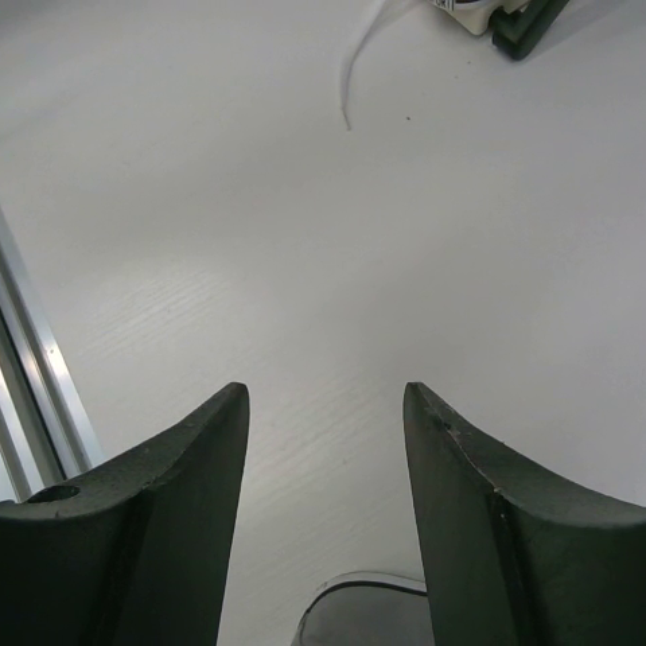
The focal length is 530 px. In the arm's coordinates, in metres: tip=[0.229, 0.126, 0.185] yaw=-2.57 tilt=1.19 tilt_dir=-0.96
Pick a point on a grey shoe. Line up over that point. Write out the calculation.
Grey shoe: at (362, 608)
Spot straight below the gripper: (354, 450)
Offset right in the image: about 0.004 m
Offset up in the image: about -0.080 m
Image right, in the arm's axes = (cos(yaw), sin(yaw)) = (cos(-2.57), sin(-2.57)) = (-0.841, -0.541)
Image up, in the arm's axes = (-sin(yaw), cos(yaw)) = (0.541, -0.841)
Move = offset right * image right + offset up * image up = 0.004 * (-0.841, -0.541) + (-0.080) * (0.541, -0.841) = (-0.047, 0.065) m
New position = tip + move = (0.229, 0.126) + (-0.047, 0.065) = (0.182, 0.191) m
Length of the move = sqrt((-0.047)^2 + 0.065^2) = 0.080 m
Lined up to begin with (within 0.02 m)? 0.080 >= 0.02, so no
